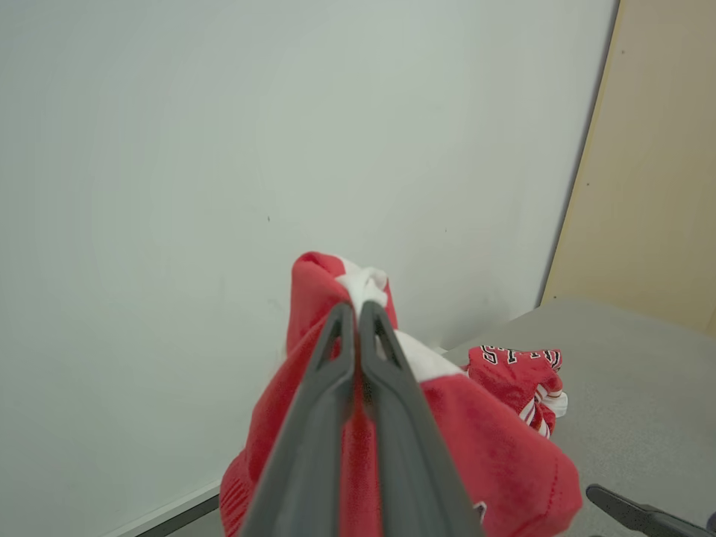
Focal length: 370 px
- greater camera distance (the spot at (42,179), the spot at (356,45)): The spot at (356,45).
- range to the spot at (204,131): 0.526 meters.
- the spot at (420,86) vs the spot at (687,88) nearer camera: The spot at (420,86).
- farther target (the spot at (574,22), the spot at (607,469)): The spot at (574,22).
